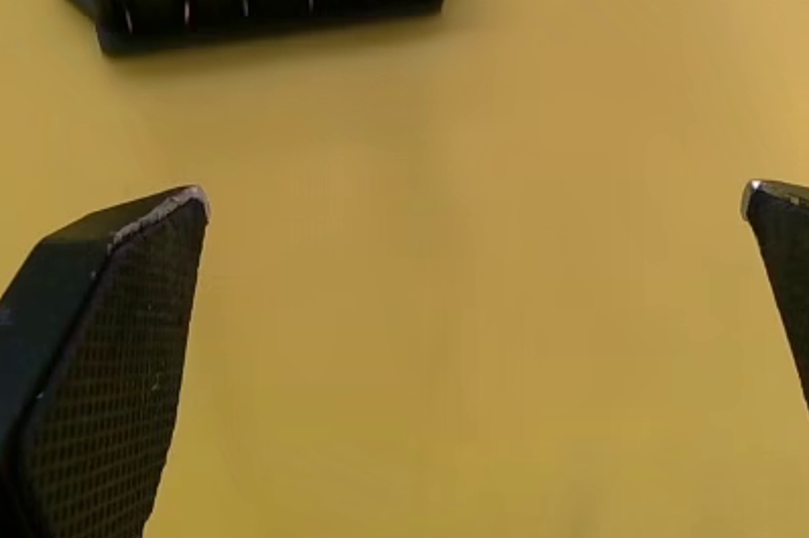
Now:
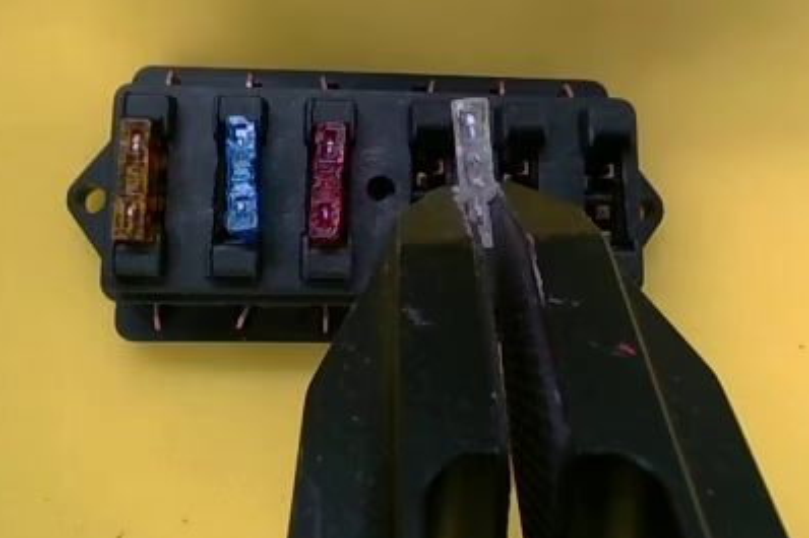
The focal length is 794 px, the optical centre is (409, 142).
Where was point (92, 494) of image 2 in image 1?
[101, 156]
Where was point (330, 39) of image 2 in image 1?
out of view
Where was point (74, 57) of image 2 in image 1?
out of view
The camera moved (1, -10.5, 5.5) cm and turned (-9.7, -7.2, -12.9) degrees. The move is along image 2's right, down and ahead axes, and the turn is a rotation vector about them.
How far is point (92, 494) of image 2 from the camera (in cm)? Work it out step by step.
Match in image 1: (101, 156)
Lens distortion: small
With the camera's turn undone = (101, 156) rotated by (9.7, 7.2, 12.9) degrees = (225, -33)
Shift in y = -33 - 494 = -527 px
Pixels from centre = -33 - 142 = -175 px
Depth = (focal length · move down - pixels from centre · move ahead) / shift = (794 · (-10.5) - (-175) · 5.5) / (-527) = (-8337 - (-962.5)) / (-527) = -7374.5 / (-527) = 14.0 cm
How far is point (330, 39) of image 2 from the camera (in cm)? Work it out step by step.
Match in image 1: out of view, so can't triangulate
Estimated depth ≈ 16.1 cm
